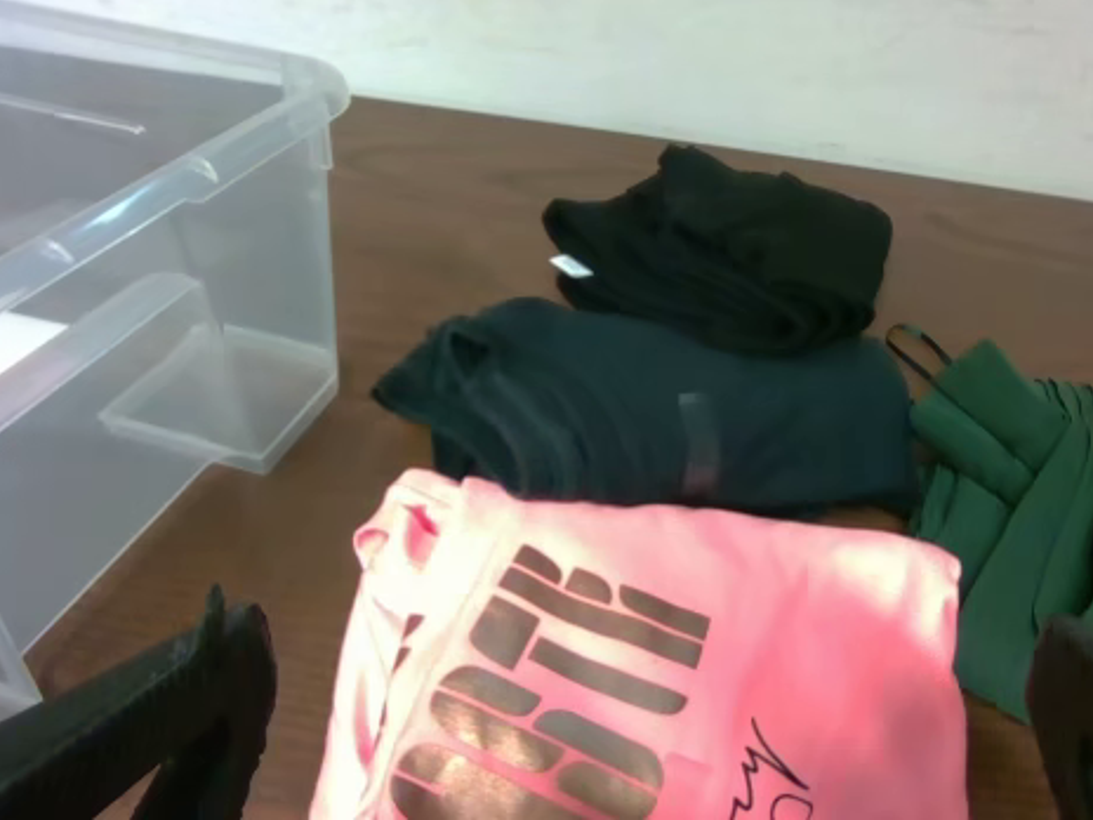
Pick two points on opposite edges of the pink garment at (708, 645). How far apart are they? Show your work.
True size ≈ 17.1 cm
Endpoints: (345, 645), (952, 645)
Size in pixels = 952 − 345 = 607 px
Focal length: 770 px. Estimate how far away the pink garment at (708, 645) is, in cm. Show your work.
Depth = focal length × true size ÷ size in pixels = 770 × 17.1 ÷ 607 = 21.7 cm
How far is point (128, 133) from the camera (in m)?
0.296
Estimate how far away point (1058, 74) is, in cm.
54.7
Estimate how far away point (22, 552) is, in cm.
23.1
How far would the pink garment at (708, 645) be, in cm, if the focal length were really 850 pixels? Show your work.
Depth = focal length × true size ÷ size in pixels = 850 × 17.1 ÷ 607 = 23.9 cm
